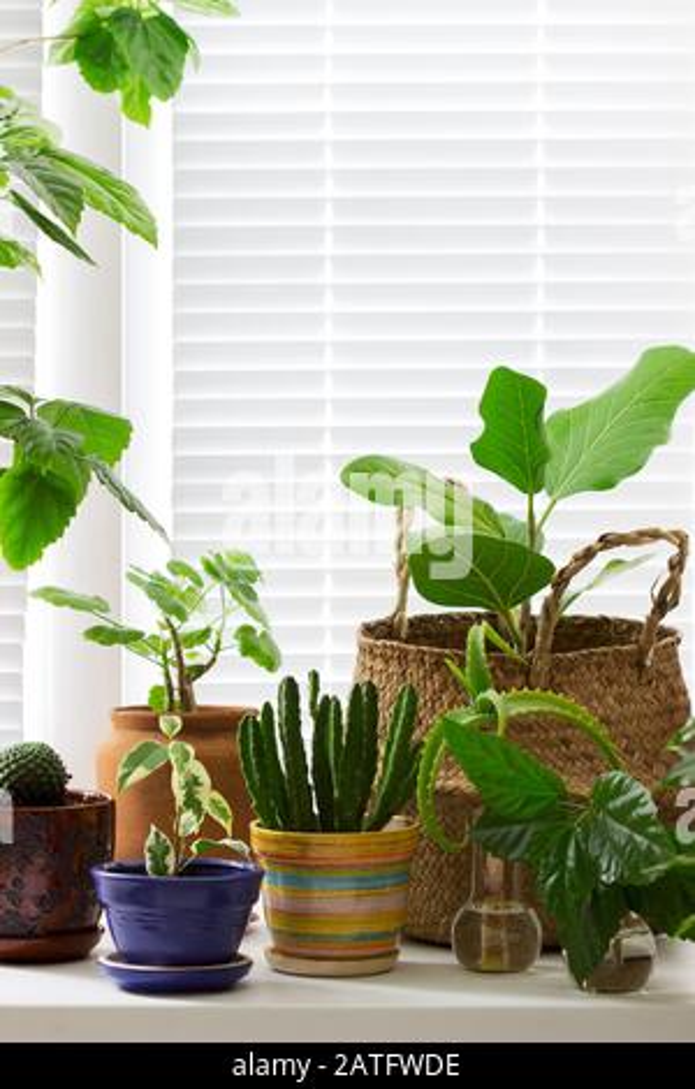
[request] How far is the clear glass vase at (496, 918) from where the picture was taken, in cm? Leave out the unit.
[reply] 215.3
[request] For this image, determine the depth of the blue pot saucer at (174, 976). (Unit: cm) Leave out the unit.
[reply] 206.9
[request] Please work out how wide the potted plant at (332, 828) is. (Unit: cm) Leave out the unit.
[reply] 12.3
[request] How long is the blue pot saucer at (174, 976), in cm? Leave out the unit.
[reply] 10.0
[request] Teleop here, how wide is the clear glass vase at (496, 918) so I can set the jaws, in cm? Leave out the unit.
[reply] 6.3
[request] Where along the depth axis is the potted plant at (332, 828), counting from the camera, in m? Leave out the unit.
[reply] 2.183
